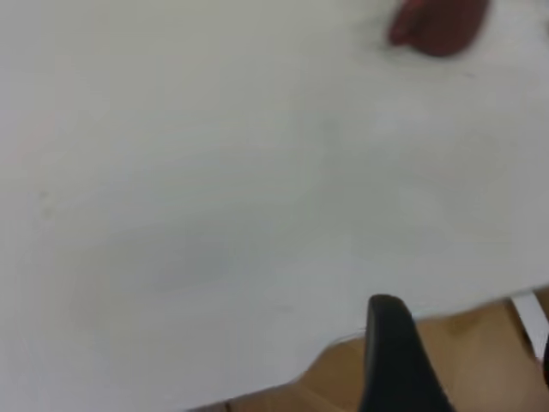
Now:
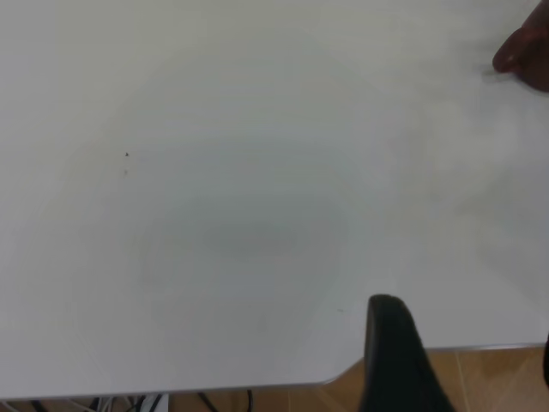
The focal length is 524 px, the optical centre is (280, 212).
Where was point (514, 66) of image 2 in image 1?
[407, 37]
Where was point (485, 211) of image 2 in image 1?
[406, 180]
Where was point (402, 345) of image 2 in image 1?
on the gripper
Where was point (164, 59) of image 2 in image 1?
[61, 89]
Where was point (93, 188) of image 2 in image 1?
[10, 235]
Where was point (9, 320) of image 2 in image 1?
out of view
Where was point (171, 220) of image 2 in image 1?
[98, 251]
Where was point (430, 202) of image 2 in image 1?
[353, 182]
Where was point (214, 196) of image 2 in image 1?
[139, 218]
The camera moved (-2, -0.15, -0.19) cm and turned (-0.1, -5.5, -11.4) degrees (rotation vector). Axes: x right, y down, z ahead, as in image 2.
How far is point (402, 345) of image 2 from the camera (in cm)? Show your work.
Match in image 1: it moves with the camera, so can't triangulate
Depth by eye ≈ 9.9 cm
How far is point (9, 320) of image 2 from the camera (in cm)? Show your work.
Match in image 1: out of view, so can't triangulate
Depth by eye ≈ 46.7 cm
